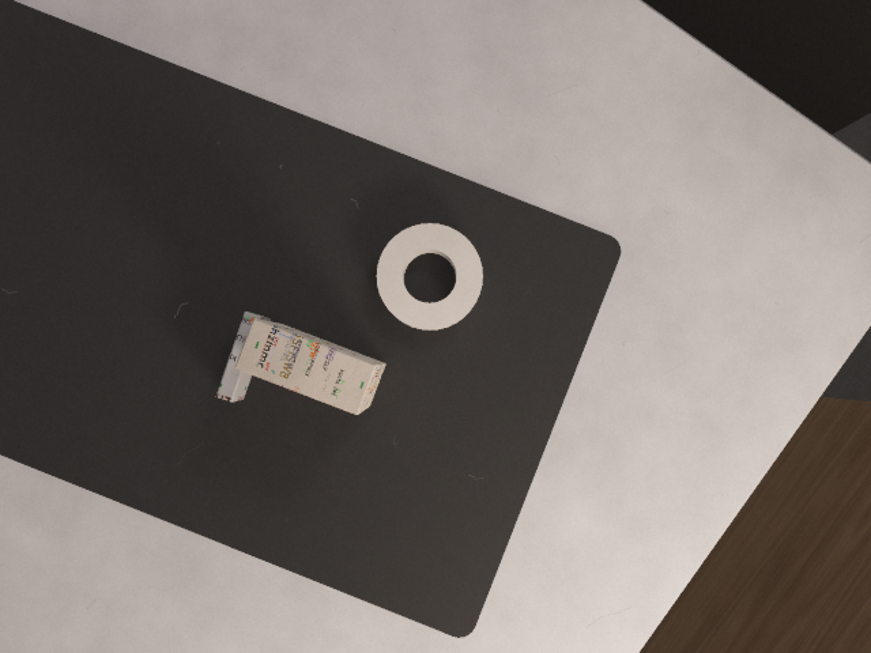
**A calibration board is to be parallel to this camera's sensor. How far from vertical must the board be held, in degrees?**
88

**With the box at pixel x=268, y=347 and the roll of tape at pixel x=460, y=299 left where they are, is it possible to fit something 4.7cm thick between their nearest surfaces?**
No

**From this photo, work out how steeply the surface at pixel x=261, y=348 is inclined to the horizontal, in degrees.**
0

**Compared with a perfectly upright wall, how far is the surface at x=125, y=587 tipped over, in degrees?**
90

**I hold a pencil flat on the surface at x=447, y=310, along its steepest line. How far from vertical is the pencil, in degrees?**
90

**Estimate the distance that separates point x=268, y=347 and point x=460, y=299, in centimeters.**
12.6

